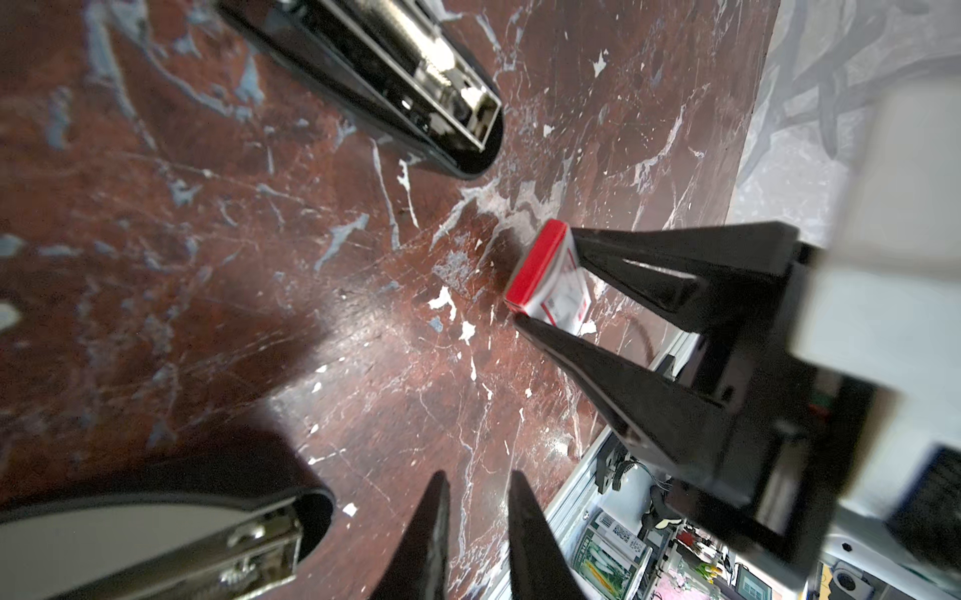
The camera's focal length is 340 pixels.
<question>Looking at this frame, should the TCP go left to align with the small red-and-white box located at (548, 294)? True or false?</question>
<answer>False</answer>
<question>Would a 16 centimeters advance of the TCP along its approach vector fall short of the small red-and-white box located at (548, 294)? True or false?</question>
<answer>False</answer>
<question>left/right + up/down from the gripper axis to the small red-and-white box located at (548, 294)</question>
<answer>3.1 centimeters right and 2.7 centimeters up</answer>
